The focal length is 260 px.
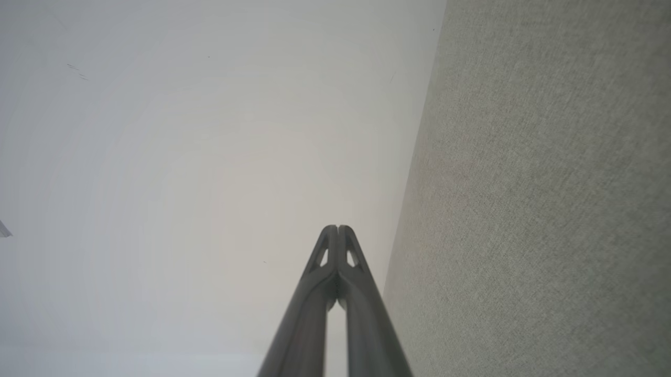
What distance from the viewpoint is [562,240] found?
138 millimetres

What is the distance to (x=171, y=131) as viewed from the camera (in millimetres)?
494

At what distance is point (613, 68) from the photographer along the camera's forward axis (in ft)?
0.365

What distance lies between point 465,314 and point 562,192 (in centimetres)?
14.6

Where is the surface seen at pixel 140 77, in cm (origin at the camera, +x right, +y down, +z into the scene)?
(-34.3, -19.6, 44.9)

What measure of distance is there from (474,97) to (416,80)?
32.3 centimetres

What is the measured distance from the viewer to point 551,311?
14.4 cm

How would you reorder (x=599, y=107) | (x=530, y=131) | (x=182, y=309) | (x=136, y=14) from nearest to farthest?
(x=599, y=107)
(x=530, y=131)
(x=136, y=14)
(x=182, y=309)

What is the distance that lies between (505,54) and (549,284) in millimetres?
157

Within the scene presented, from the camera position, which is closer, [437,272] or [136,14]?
[437,272]

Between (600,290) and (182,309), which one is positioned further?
(182,309)

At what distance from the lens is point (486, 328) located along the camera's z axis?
0.658 ft

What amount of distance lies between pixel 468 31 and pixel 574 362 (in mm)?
262

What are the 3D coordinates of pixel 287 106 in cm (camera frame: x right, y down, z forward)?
(-9.1, -15.8, 50.5)

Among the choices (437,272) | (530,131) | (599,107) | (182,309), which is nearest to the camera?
(599,107)

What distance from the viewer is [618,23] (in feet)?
0.352

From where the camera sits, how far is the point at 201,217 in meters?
0.582

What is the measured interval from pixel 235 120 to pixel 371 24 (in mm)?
310

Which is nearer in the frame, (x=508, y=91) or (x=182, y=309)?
(x=508, y=91)

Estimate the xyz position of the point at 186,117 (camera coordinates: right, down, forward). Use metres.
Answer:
(-0.279, -0.134, 0.487)

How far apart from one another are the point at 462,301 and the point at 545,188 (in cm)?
13.6

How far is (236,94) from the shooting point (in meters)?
0.487

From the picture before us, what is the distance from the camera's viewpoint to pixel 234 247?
0.628 m
